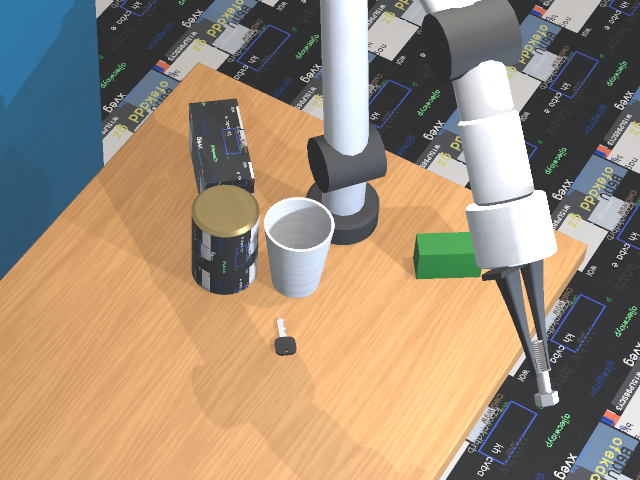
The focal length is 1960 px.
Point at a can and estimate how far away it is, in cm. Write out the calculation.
Location: (224, 239)
Edges: (225, 185), (225, 294)
Apparent span = 294 - 185 = 109 px
True span ≈ 12.5 cm
Depth = focal length · true span / apparent span = 1960 · 12.5 / 109 = 224.8 cm
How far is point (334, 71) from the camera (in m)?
2.075
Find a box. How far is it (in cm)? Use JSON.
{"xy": [219, 145], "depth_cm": 222.2}
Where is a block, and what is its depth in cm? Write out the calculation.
Location: (444, 256)
Edges: (446, 233), (447, 277)
Apparent span = √((447 - 446)² + (277 - 233)²) = 44 px
True span ≈ 5.1 cm
Depth = focal length · true span / apparent span = 1960 · 5.1 / 44 = 227.2 cm
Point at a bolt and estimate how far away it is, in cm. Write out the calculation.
Location: (543, 378)
Edges: (536, 340), (547, 405)
Apparent span = √((547 - 536)² + (405 - 340)²) = 66 px
True span ≈ 6.1 cm
Depth = focal length · true span / apparent span = 1960 · 6.1 / 66 = 181.2 cm
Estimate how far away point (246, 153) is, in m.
2.217
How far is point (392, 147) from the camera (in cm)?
315.2
